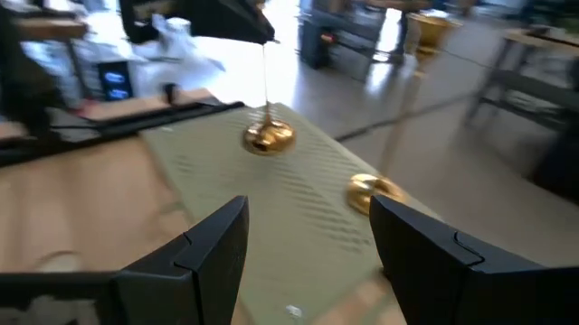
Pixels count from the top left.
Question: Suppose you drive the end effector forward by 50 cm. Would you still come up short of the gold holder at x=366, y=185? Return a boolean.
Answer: False

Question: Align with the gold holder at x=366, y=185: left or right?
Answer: Right

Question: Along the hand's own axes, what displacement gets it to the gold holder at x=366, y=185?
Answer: Right: 8.0 cm, then down: 9.1 cm, then forward: 21.4 cm

